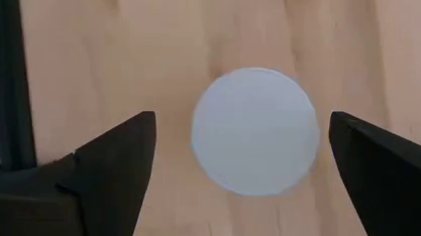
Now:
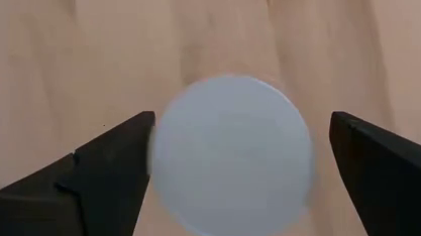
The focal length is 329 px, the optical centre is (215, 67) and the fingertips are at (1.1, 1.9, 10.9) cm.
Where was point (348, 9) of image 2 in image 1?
[355, 14]
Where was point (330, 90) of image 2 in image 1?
[336, 83]
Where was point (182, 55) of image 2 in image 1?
[209, 50]
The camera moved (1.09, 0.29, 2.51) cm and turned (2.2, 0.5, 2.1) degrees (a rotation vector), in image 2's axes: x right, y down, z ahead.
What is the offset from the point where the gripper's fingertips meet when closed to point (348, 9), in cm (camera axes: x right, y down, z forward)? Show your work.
Match in image 1: (355, 14)
Lens distortion: small
With the camera's turn undone = (355, 14) rotated by (-2.2, -0.5, -2.1) degrees = (349, 22)
Disparity in y = 22 - 9 = 13 px
Pixels from centre = 22 - 67 = -45 px
Depth = (focal length · move down - pixels from centre · move ahead) / disparity = (329 · 0.29 - (-45) · 2.51) / 13 = (95.41 - (-112.95)) / 13 = 208.36 / 13 = 16.0 cm
Right of the camera = (x - centre x) · depth / focal length = (348 - 215) · 16.0 / 329 = 6.5 cm
Down from the camera = (y - centre y) · depth / focal length = (9 - 67) · 16.0 / 329 = -2.8 cm
Offset = (right, down, depth) - fingertips = (6.5, -2.8, 16.0) - (1.1, 1.9, 10.9) = (5.4, -4.7, 5.1) cm
Would closing now pinch that exact spot? no
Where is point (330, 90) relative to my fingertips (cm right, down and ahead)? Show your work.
Match in image 1: (336, 83)
Lens distortion: small
With the camera's turn undone = (336, 83) rotated by (-2.2, -0.5, -2.1) degrees = (334, 91)
Disparity in x = 334 - 330 = 4 px, too small to triangulate
Depth ≈ 15.4 cm
Right of the camera = (x - centre x) · depth / focal length = (330 - 215) · 15.4 / 329 = 5.4 cm
Down from the camera = (y - centre y) · depth / focal length = (90 - 67) · 15.4 / 329 = 1.1 cm
Offset = (right, down, depth) - fingertips = (5.4, 1.1, 15.4) - (1.1, 1.9, 10.9) = (4.3, -0.8, 4.5) cm
Would closing now pinch that exact spot? no
